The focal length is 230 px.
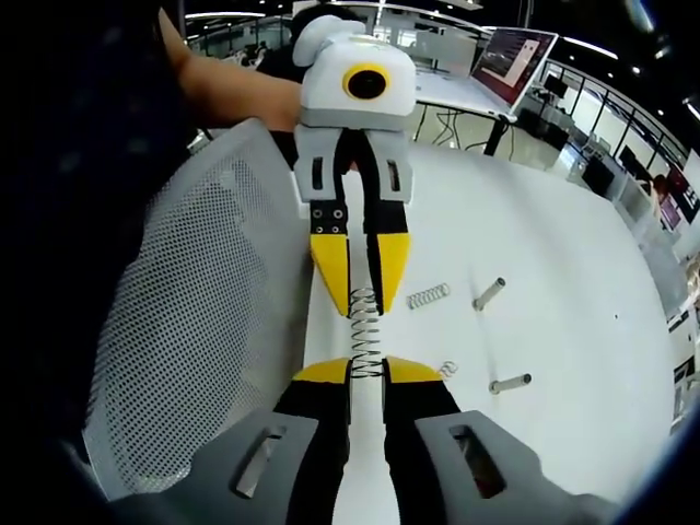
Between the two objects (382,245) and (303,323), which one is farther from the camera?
(303,323)

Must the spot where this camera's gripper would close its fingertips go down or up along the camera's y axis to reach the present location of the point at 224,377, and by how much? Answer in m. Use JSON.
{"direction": "down", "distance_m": 0.044}

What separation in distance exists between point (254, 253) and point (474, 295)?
262 mm

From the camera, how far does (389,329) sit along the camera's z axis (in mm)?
237

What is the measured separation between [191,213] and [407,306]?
236 millimetres

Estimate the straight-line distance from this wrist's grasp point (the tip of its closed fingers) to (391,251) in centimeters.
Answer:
6.8

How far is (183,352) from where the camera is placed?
127 mm

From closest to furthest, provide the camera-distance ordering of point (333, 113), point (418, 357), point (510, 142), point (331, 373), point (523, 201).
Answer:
point (331, 373), point (333, 113), point (418, 357), point (523, 201), point (510, 142)

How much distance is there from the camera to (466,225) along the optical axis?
342 mm

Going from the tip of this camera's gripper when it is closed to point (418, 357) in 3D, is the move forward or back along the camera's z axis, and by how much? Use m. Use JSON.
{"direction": "forward", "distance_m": 0.094}

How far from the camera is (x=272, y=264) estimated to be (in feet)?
0.805

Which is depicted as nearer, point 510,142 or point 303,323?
point 303,323

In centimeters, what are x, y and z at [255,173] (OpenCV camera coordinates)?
(-11.1, -8.9, 21.8)

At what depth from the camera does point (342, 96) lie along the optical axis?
0.117 metres

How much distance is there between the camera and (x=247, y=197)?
0.695ft

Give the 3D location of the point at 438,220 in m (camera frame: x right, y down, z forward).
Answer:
(0.121, -0.057, 0.343)

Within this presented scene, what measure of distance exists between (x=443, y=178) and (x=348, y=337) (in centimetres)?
35.0

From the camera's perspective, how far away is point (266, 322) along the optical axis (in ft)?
0.733

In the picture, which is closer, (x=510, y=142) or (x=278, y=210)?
(x=278, y=210)

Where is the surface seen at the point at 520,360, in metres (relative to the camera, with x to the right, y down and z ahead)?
(0.194, 0.126, 0.212)

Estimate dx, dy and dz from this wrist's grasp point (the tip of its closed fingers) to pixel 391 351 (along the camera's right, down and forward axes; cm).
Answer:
(2.8, 3.5, 9.7)

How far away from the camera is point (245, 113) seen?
0.656ft

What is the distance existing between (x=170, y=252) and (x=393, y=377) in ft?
0.563

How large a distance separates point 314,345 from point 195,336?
0.119 meters

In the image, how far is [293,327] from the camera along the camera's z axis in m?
0.244

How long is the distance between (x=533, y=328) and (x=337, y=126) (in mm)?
324

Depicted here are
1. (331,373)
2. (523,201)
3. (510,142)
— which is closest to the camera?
(331,373)
